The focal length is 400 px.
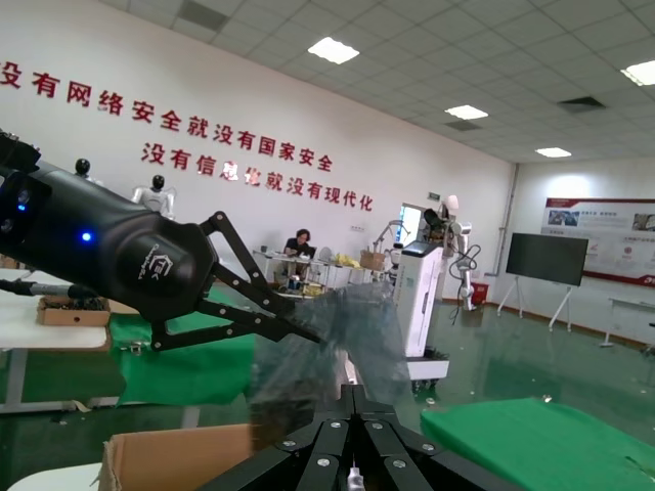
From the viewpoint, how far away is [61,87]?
538.7cm

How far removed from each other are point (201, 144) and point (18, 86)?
2.364 m

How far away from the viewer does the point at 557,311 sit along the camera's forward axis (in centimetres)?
704.7

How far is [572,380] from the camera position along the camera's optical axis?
14.165ft

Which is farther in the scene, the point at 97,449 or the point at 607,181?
the point at 607,181

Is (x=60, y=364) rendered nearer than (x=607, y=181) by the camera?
Yes

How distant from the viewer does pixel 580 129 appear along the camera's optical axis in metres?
6.395

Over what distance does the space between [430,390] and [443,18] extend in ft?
12.611

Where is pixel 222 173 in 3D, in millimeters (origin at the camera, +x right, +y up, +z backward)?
(-1705, 1193, -6390)

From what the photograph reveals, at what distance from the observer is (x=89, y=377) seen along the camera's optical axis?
2.490 meters

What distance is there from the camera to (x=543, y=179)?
8042mm

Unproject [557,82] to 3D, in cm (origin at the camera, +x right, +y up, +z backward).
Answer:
(293.2, 213.8, -511.2)

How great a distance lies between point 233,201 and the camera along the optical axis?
6499 mm

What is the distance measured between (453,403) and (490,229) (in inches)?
250.26

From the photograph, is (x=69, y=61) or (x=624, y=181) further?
(x=624, y=181)

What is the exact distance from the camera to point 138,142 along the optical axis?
19.209ft

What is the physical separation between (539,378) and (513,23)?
376.8 centimetres
